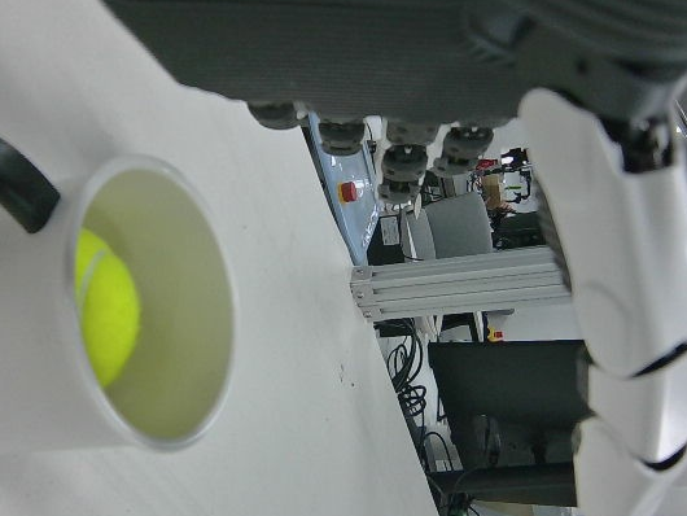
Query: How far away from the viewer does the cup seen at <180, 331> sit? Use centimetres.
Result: 24.6
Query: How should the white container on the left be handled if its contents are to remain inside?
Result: It should be gripped firmly and kept upright while it is moved, so that nothing rolls out of its open mouth.
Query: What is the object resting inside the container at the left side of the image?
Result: It is a bright yellow-green tennis ball.
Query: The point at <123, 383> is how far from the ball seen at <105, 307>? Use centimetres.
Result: 3.3
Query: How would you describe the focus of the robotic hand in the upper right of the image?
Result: The robotic hand appears somewhat blurred, particularly in the parts closest to the camera.
